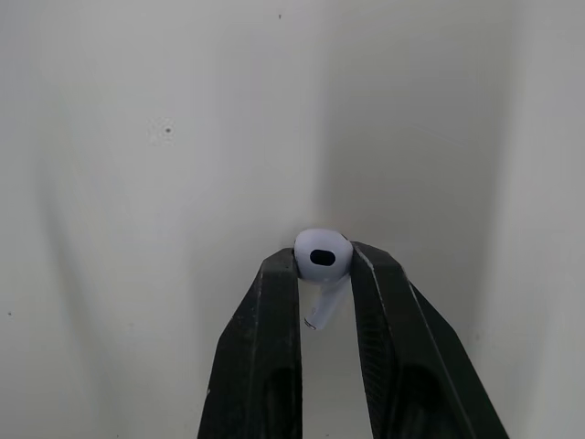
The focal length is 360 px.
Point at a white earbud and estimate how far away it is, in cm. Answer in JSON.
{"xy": [324, 253], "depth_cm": 9.2}
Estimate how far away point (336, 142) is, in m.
0.094
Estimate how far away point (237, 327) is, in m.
0.068
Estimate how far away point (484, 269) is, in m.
0.105
